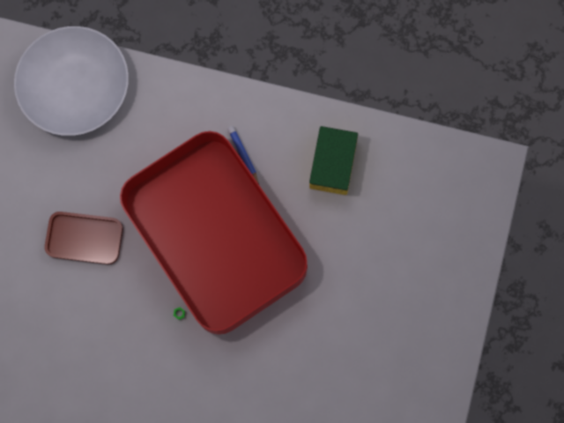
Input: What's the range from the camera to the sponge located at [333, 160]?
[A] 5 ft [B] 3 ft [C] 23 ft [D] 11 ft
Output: [A] 5 ft
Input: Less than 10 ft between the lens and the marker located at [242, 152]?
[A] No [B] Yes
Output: [B] Yes
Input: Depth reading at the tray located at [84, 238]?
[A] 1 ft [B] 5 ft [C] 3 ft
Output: [B] 5 ft
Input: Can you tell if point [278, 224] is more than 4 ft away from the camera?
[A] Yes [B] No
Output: [A] Yes
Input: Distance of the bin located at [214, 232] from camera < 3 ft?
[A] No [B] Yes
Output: [A] No
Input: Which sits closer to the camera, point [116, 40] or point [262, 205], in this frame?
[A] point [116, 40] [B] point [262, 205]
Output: [B] point [262, 205]
